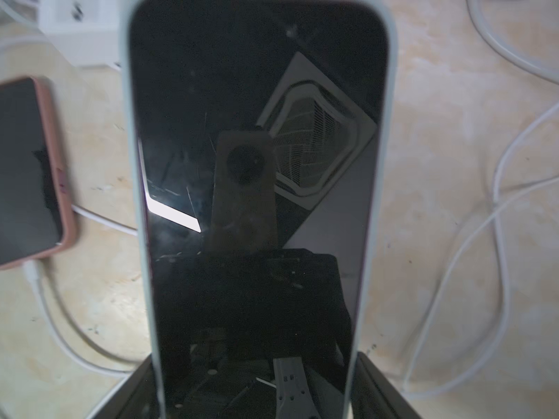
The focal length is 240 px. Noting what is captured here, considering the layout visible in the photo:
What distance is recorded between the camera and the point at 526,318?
195 mm

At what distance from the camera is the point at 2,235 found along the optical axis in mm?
168

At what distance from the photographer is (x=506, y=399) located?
7.29 inches

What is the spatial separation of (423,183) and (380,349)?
0.13 metres

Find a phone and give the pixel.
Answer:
[253, 145]

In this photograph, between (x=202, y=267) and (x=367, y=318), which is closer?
(x=202, y=267)

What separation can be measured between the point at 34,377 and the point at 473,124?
16.03 inches

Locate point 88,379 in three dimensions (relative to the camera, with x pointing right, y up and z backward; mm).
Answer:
(-151, -125, -167)

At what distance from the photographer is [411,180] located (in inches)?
8.09

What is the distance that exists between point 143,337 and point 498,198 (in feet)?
0.99

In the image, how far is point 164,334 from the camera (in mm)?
74

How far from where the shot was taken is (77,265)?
0.584 feet

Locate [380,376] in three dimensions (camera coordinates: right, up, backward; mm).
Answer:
(33, -52, -79)

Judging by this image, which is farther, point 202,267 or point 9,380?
point 9,380

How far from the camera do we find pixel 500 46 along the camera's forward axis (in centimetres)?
22.6

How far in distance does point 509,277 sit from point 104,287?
32.2cm

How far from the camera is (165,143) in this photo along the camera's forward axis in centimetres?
6.1
